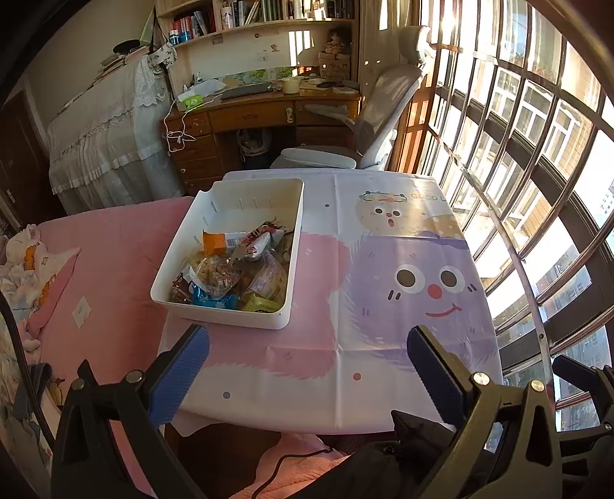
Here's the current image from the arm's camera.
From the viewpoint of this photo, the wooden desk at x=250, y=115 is 1080 mm away.
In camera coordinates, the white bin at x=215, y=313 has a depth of 334 mm.
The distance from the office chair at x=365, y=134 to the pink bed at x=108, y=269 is 1154 mm.
